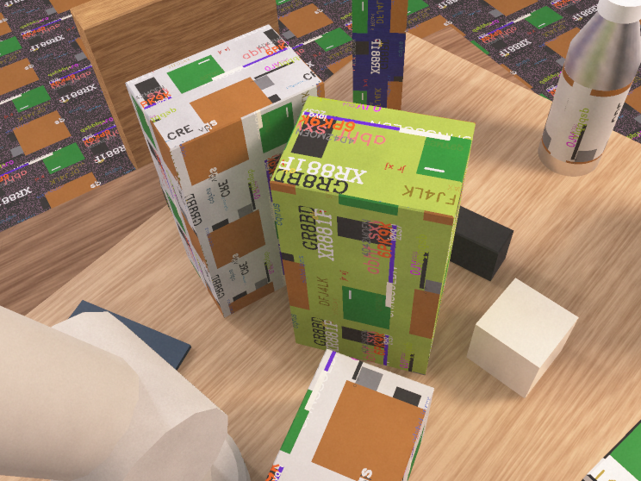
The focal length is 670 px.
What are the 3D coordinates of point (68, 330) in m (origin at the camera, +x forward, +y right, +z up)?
(0.295, -0.112, -0.040)

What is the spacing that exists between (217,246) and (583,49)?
28.9 centimetres

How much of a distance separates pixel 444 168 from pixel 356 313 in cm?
12.1

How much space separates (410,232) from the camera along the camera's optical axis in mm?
334

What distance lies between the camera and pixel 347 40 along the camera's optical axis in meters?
2.156

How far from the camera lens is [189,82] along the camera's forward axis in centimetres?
37.9

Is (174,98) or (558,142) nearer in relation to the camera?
(174,98)

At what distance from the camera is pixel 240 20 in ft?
5.419

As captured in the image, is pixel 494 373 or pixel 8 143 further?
pixel 8 143

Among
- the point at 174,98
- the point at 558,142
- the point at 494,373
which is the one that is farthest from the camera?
the point at 558,142

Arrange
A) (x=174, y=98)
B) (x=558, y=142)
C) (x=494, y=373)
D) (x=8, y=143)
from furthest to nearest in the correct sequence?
(x=8, y=143) > (x=558, y=142) > (x=494, y=373) > (x=174, y=98)

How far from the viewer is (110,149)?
191.6 centimetres

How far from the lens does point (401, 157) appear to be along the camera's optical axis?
13.38 inches

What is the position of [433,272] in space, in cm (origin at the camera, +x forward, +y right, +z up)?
(35.6, 6.0, -1.7)

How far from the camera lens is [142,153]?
5.818 ft

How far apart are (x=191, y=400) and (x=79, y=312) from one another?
0.244m

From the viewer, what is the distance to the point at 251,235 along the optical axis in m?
0.437

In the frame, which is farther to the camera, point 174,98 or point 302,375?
point 302,375

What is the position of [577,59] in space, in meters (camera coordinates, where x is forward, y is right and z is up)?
(0.476, 0.182, 0.128)

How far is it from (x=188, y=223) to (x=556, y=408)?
266 millimetres

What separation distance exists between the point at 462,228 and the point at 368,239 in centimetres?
15.3

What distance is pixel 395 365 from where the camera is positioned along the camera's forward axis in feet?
1.497

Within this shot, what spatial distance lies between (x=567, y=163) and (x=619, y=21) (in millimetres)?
128
